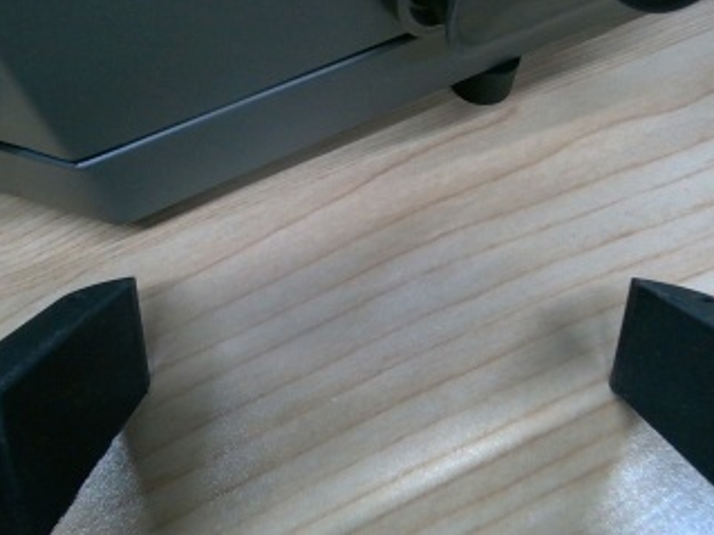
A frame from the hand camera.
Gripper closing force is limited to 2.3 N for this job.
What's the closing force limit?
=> 2.3 N
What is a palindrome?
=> A palindrome is a word or phrase that reads the same forwards and backwards.
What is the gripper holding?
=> The gripper isn't holding anything.
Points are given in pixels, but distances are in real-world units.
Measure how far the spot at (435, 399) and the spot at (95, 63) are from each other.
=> 4.3 inches
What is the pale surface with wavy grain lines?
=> A wood-grain tabletop
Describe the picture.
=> Two dark gripper fingers are spread apart above a light wood-grain surface, with part of a dark grey, hard-edged object at the top left.
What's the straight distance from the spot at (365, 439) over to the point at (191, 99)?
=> 3.7 inches
